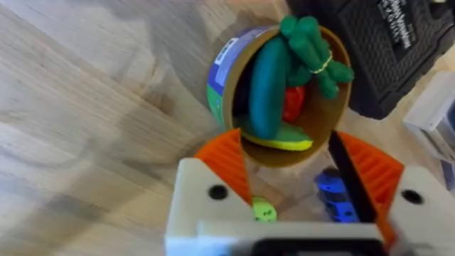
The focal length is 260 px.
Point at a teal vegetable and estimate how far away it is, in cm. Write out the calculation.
Location: (267, 85)
Edges: (259, 137), (277, 36)
Apparent span = sqrt((277 - 259)^2 + (137 - 36)^2) = 103 px
Actual span: about 9.1 cm
Depth = focal length * actual span / apparent span = 260 * 9.1 / 103 = 23.0 cm
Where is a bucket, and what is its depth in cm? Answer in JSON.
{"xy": [226, 82], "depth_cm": 22.4}
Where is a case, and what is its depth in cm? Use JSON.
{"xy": [384, 43], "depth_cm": 31.2}
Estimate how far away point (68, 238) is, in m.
0.31
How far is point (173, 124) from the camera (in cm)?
30.7
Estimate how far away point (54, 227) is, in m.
0.30
